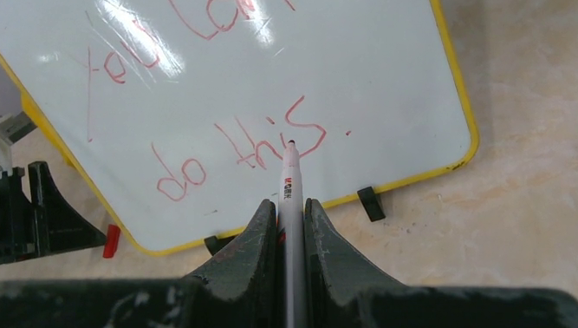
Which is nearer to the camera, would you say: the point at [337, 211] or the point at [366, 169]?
The point at [366, 169].
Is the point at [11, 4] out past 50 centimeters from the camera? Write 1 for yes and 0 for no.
0
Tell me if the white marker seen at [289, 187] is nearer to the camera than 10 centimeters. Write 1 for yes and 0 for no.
0
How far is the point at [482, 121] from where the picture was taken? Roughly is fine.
33 centimeters.
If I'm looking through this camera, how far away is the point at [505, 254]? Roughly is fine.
28 centimeters.
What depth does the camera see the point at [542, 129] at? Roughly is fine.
30 centimeters.
